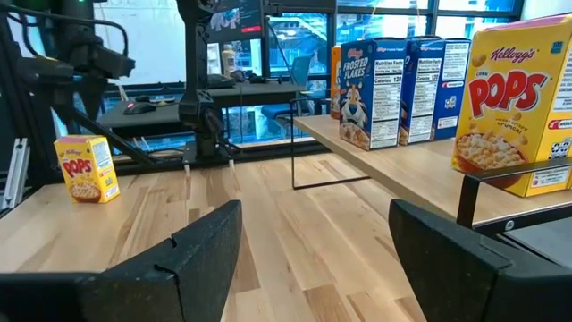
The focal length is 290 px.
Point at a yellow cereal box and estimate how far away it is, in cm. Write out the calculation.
Position in the image: (82, 150)
Edges: (79, 135), (96, 202)
Size in the image = sqrt((96 - 79)^2 + (202 - 135)^2) = 69 px
Physical size: about 13.1 cm
Depth = focal length * physical size / size in the image = 290 * 13.1 / 69 = 55.1 cm
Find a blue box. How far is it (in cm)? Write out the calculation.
Position in the image: (458, 46)
Edges: (443, 139), (458, 39)
Size in the image = sqrt((458 - 443)^2 + (139 - 39)^2) = 101 px
Physical size: about 11.9 cm
Depth = focal length * physical size / size in the image = 290 * 11.9 / 101 = 34.2 cm
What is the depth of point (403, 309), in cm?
30.2
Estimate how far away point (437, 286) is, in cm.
7.7
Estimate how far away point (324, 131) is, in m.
0.436
